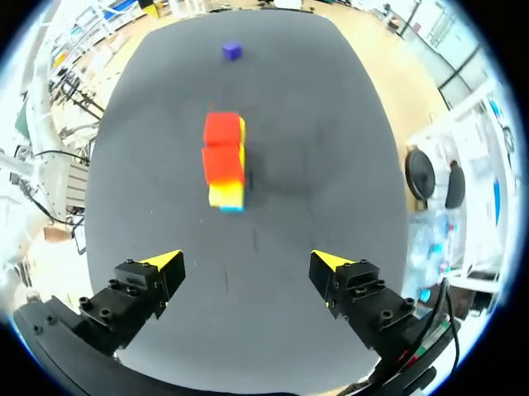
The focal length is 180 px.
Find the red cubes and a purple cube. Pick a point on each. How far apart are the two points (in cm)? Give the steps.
Red cubes: at (224, 148), depth ≈ 14.2 cm
Purple cube: at (232, 51), depth ≈ 27.5 cm
Gap across the image ≈ 25.8 cm
Depth gap = 27.5 − 14.2 = 13.3 cm
Total distance = √(gap across the image² + depth gap²) = √(25.8² + 13.3²) = 29.0 cm
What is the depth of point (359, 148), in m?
0.26
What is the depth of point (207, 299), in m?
0.23
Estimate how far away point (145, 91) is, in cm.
29.6
